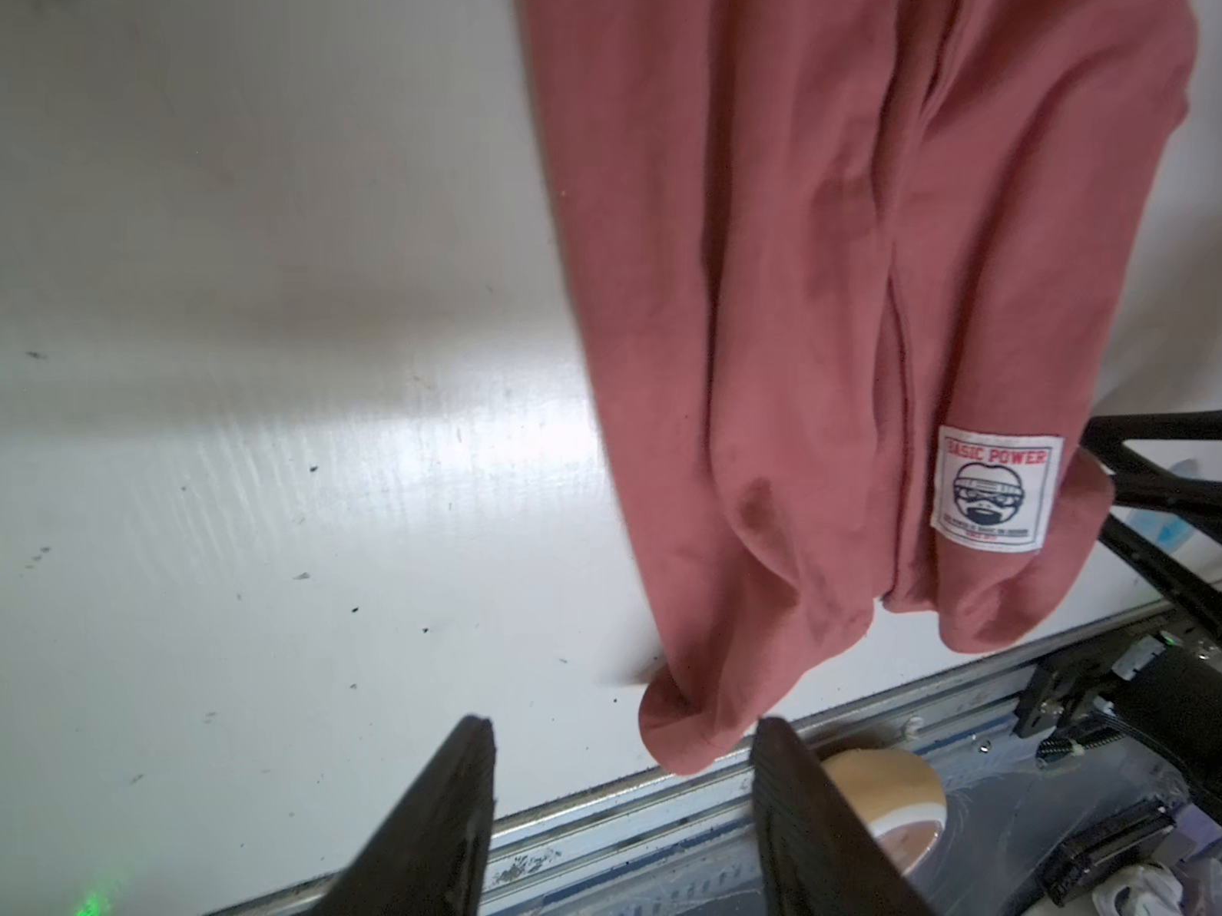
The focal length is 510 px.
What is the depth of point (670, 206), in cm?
13.3
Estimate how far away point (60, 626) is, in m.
0.136
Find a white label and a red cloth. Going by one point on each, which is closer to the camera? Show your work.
White label: at (992, 472), depth ≈ 18.6 cm
Red cloth: at (849, 184), depth ≈ 14.4 cm
Compare the depths: 14.4 < 18.6
Answer: red cloth
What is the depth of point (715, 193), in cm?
13.6
